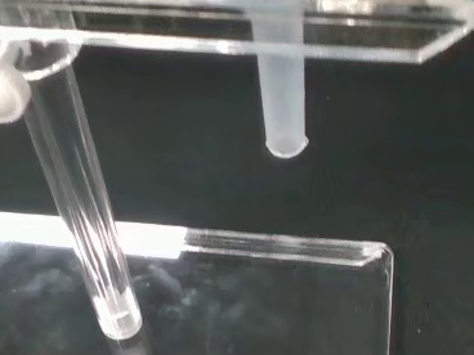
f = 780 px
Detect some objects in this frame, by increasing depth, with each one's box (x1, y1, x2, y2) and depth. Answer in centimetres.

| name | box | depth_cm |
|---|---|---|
| translucent plastic tube | [250, 9, 308, 158] | 17.9 |
| clear glass tube | [24, 64, 142, 340] | 20.2 |

